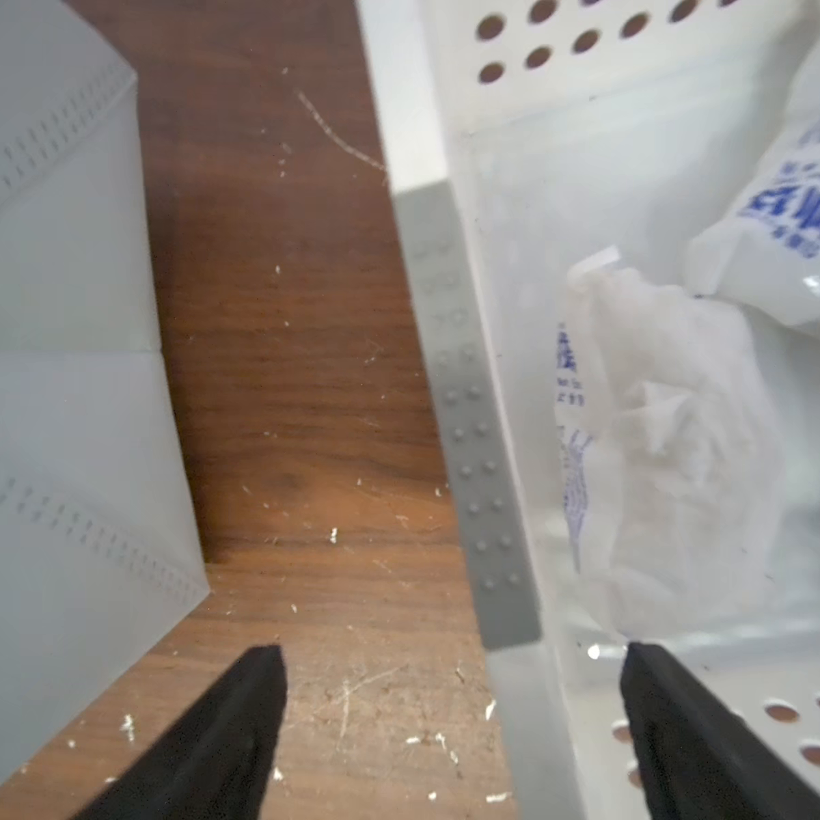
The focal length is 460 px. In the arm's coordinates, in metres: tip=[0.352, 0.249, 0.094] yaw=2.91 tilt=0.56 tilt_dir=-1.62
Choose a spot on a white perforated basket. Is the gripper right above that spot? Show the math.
White perforated basket: pixel (575, 124)
Going straight down, the gripper lands at: (465, 582)
Error right in the picture ~ 0.039 m
Error up in the picture ~ 0.155 m
Picture right, in the arm's axes = (cos(yaw), sin(yaw)) = (cos(2.91), sin(2.91)) = (-0.973, 0.230)
Picture up, in the arm's axes = (-sin(yaw), cos(yaw)) = (-0.230, -0.973)
Move = error right * picture right + error up * picture up = 0.039 * (-0.973, 0.230) + 0.155 * (-0.230, -0.973) = (-0.074, -0.142) m
Target = tip + move = (0.352, 0.249) + (-0.074, -0.142) = (0.278, 0.107) m
Distance to move = sqrt((-0.074)**2 + (-0.142)**2) = 0.160 m
Lined up (within 0.02 m)? 0.160 >= 0.02, so no
